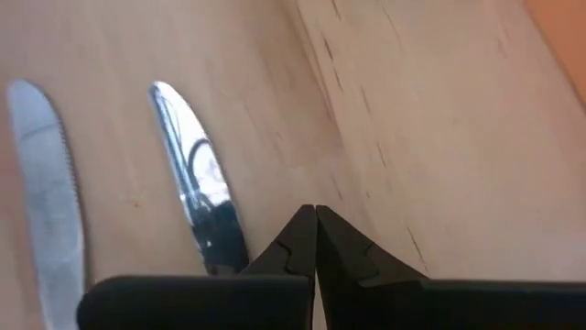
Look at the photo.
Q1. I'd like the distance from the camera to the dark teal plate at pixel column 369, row 0.
A1. I'd need a view that shows the dark teal plate, and this one doesn't.

Q2. Where in the image do you see a knife, and how far from the camera (in centimeters)?
A2. column 198, row 206, 12.0 centimeters

Q3. how far apart the spot at column 88, row 264 and the spot at column 571, row 175
A3. The distance is about 20.8 centimeters.

